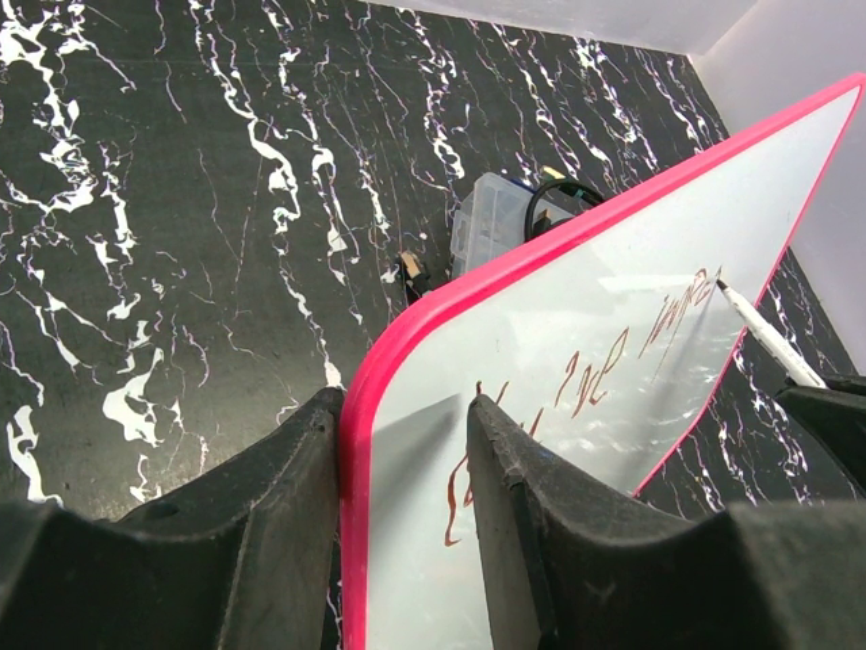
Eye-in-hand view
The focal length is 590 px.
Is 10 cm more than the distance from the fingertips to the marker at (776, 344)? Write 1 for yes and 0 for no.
0

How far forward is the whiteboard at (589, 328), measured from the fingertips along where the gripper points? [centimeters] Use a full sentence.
The along-axis distance from the fingertips to the whiteboard at (589, 328) works out to 4.3 cm.

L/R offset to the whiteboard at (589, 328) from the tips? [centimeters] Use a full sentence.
The arm's lateral step to align the jaws with the whiteboard at (589, 328) is 6.1 cm to the right.

